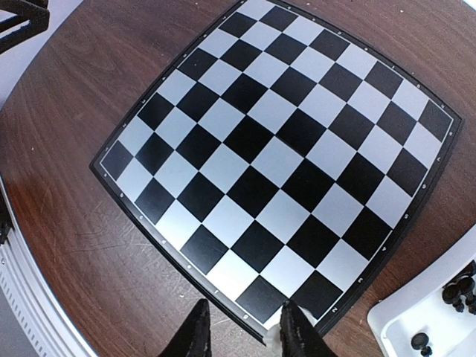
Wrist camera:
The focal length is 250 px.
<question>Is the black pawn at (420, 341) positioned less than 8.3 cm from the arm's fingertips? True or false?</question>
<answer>false</answer>
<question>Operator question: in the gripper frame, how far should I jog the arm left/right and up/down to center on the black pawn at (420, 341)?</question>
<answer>right by 15.8 cm; down by 10.9 cm</answer>
